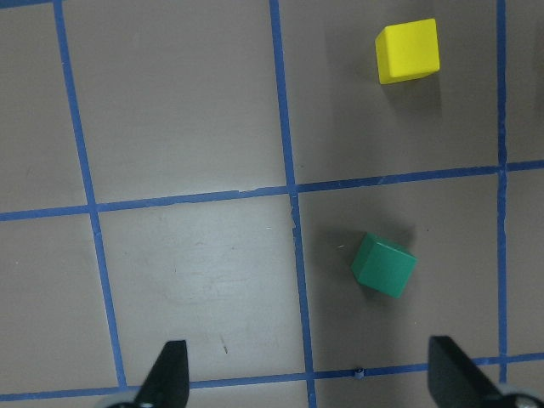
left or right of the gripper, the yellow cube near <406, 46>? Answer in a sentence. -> Relative to my fingers, the yellow cube near <406, 46> is on my right.
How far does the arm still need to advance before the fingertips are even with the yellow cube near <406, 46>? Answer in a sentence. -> The gripper's remaining advance to be level with the yellow cube near <406, 46> is 25.0 centimetres.
